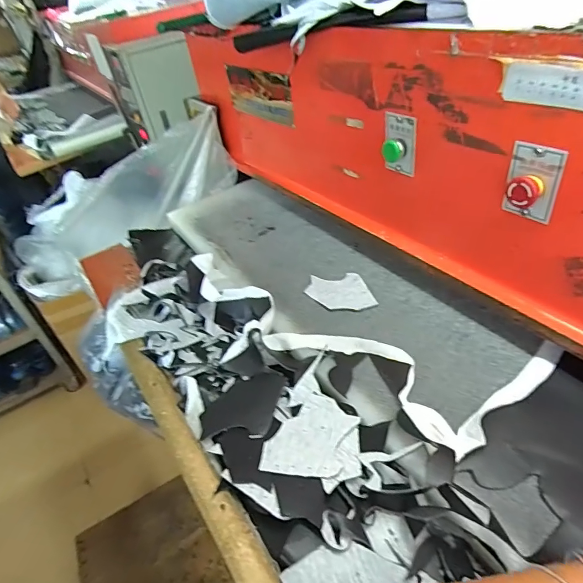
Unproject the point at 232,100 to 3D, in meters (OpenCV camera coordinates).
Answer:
(-0.153, -0.496, 1.051)

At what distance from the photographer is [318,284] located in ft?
2.51

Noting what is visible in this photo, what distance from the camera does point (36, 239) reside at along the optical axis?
5.997 feet

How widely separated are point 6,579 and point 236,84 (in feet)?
5.78

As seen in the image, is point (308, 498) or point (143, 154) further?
point (143, 154)

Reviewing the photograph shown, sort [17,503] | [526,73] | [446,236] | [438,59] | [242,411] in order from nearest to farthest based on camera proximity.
[526,73] → [438,59] → [242,411] → [446,236] → [17,503]

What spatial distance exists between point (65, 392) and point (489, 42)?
2167mm

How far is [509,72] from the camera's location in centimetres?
44.7

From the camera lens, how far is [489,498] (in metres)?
0.45

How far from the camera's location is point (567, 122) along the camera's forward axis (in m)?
0.42

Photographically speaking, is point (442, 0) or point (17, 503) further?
point (17, 503)

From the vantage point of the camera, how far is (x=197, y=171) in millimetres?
1123

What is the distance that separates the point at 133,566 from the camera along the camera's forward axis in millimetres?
1266

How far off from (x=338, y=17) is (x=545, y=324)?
1.756ft

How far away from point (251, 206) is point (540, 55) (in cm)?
72.4

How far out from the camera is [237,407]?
59.6 centimetres

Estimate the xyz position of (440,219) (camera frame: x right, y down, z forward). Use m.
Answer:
(0.237, -0.115, 0.646)

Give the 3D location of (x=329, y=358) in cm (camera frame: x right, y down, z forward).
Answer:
(5.9, 10.4, 62.7)

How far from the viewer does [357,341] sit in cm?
64.1

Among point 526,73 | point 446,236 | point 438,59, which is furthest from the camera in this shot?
point 446,236

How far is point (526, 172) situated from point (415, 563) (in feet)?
1.48

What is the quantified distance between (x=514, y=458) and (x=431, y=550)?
5.62 inches

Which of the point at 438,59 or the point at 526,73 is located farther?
the point at 438,59
